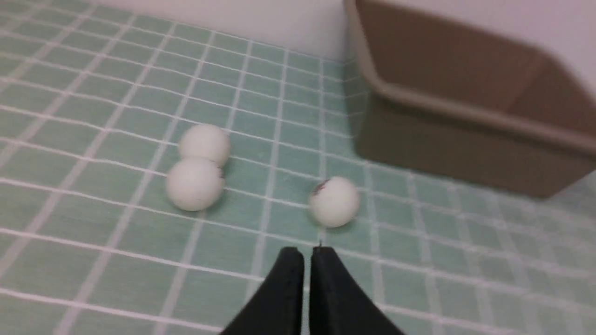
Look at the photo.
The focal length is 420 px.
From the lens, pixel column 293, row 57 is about 55.1 centimeters away.
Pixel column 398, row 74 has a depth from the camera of 54.3 centimeters.
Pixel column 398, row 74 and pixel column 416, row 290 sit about 31.4 centimeters from each other.
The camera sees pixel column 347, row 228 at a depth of 34.4 centimeters.
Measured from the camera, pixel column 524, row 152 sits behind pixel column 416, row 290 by 8.4 centimeters.
